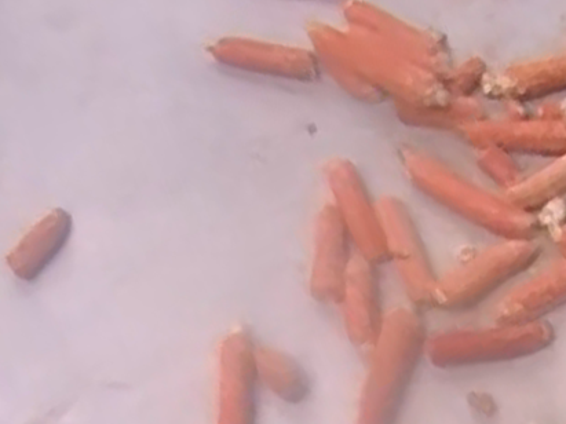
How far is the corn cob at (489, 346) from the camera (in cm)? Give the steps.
Edge pixels: (425, 349), (554, 337)
Actual size ~ 14.1 cm
Apparent size = sqrt((554 - 425)**2 + (349 - 337)**2) = 130 px
Focal length ~ 1100 px
Distance from the camera = focal length * actual size / apparent size = 1100 * 14.1 / 130 = 119.3 cm
